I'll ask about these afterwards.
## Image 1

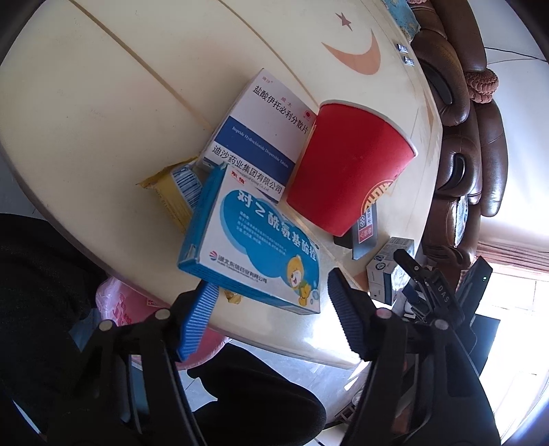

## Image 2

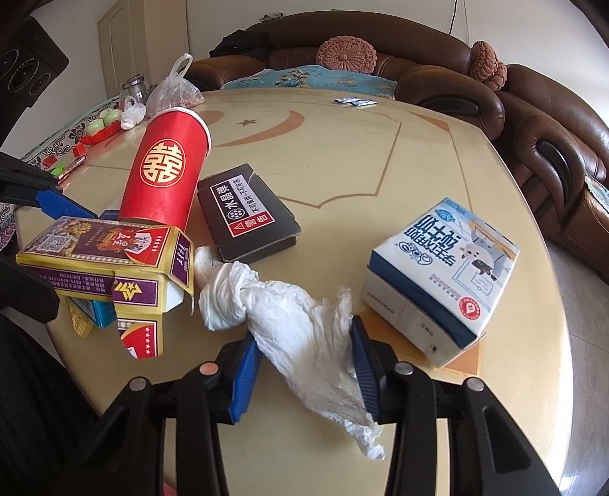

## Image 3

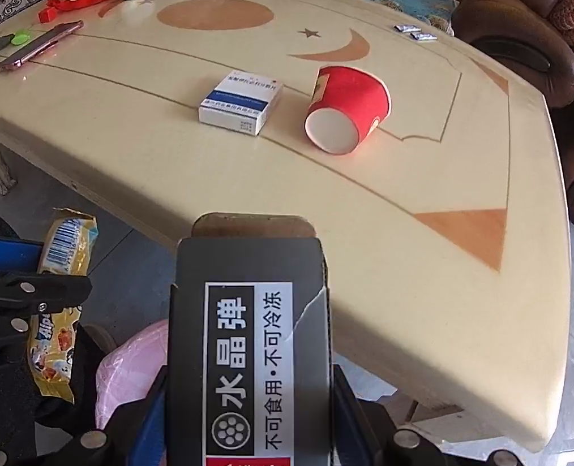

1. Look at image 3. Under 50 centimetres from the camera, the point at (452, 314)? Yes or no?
Yes.
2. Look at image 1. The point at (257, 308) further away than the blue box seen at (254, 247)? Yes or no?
Yes.
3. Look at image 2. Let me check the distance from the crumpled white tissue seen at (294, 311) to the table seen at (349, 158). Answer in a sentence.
Taking depth into account, the crumpled white tissue seen at (294, 311) and the table seen at (349, 158) are 21.7 centimetres apart.
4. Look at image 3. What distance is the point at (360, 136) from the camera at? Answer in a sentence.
The camera's distance to the point at (360, 136) comes out to 30.0 centimetres.
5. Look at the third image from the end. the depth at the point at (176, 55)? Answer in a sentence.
From the lens, the point at (176, 55) is about 10.6 centimetres away.
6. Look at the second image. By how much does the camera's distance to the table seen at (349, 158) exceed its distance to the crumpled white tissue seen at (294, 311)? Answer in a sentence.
The difference in camera distance, the table seen at (349, 158) minus the crumpled white tissue seen at (294, 311), is 16.2 centimetres.
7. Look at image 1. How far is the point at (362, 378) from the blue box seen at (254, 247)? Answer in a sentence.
The Euclidean distance from the point at (362, 378) to the blue box seen at (254, 247) measures 238.4 centimetres.
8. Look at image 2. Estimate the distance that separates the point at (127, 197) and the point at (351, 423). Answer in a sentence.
In the real scene, the point at (127, 197) and the point at (351, 423) are separated by 18.1 centimetres, point to point.
